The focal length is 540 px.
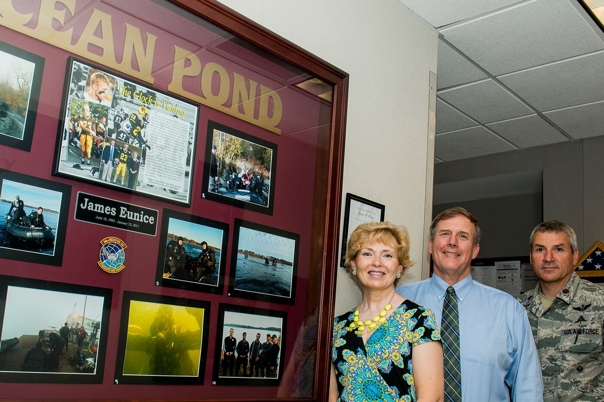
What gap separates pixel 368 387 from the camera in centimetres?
174

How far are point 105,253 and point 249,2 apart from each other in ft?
3.36

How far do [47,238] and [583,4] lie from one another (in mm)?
2581

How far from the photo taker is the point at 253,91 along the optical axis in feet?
5.71

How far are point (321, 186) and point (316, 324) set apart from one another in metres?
0.47

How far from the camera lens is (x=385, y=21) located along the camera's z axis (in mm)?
2518

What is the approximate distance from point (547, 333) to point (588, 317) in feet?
0.67

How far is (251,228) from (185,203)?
25 centimetres

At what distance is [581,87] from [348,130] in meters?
2.05

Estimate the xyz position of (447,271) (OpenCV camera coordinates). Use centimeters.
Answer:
(59, 29, 226)

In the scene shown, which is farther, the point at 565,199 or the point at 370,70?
the point at 565,199

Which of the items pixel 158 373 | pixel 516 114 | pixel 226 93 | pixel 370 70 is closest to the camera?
pixel 158 373

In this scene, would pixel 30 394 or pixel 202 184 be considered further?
pixel 202 184

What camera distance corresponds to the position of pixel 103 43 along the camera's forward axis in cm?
136

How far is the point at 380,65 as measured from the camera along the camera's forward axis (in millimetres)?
2427

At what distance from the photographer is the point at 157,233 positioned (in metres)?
1.42

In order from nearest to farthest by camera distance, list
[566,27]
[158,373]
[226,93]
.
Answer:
[158,373], [226,93], [566,27]

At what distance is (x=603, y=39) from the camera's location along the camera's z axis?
2.98 metres

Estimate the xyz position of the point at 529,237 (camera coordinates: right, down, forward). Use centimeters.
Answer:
(216, 35, 539)

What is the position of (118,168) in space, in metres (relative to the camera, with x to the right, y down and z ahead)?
(-0.47, -0.08, 1.36)

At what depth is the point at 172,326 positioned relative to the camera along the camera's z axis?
1.42 metres

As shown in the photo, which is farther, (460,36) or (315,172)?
(460,36)

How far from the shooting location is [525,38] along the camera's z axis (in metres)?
2.96
